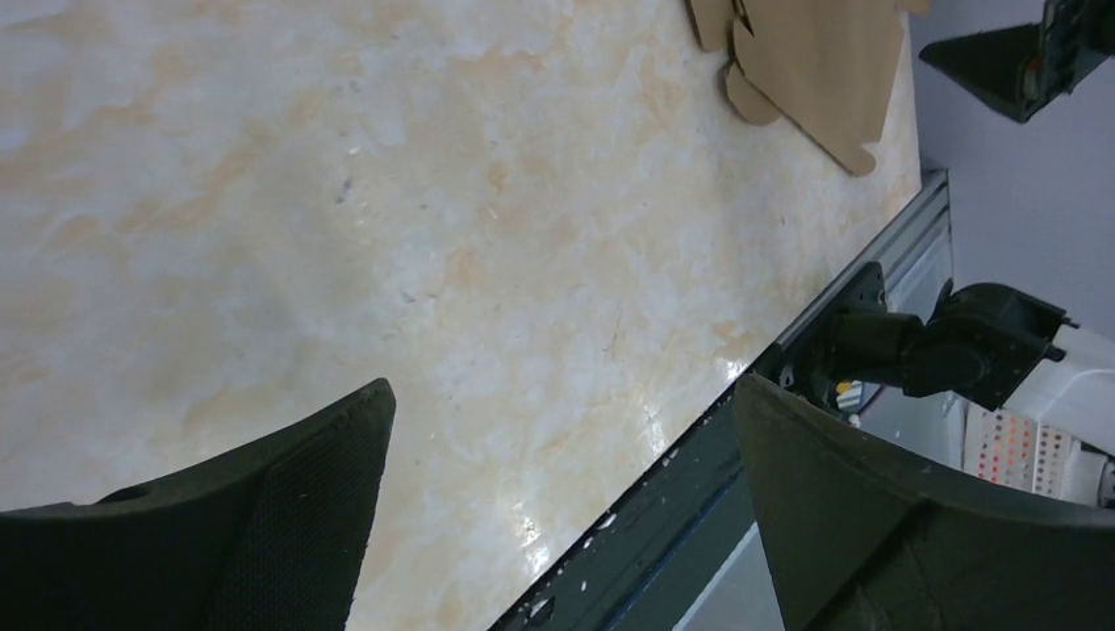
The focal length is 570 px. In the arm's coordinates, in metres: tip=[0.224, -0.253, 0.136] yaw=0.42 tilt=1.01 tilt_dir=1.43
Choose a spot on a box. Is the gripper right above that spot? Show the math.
Box: pixel (815, 66)
Going straight down, the gripper lands at: (382, 345)
Gap right in the image ~ 0.345 m
Gap up in the image ~ 0.193 m
Image right, in the arm's axes = (cos(yaw), sin(yaw)) = (cos(0.42), sin(0.42)) = (0.913, 0.408)
Image up, in the arm's axes = (-sin(yaw), cos(yaw)) = (-0.408, 0.913)
Move = gap right * image right + gap up * image up = 0.345 * (0.913, 0.408) + 0.193 * (-0.408, 0.913) = (0.236, 0.317) m
New position = tip + move = (0.224, -0.253) + (0.236, 0.317) = (0.460, 0.064) m
Length of the move = sqrt(0.236**2 + 0.317**2) = 0.395 m
Lined up (within 0.02 m)? 0.395 >= 0.02, so no
